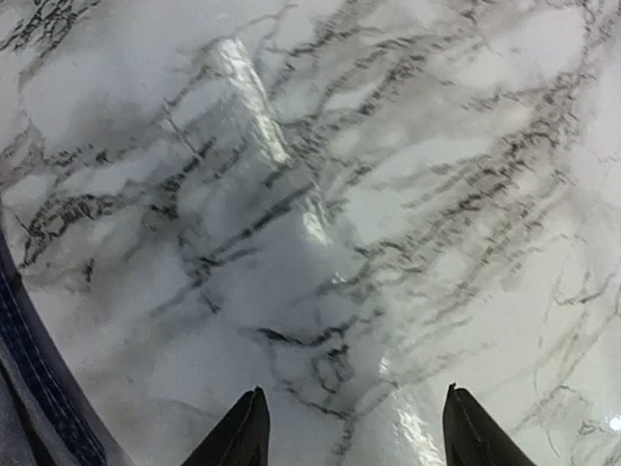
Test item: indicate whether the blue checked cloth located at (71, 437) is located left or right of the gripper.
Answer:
Left
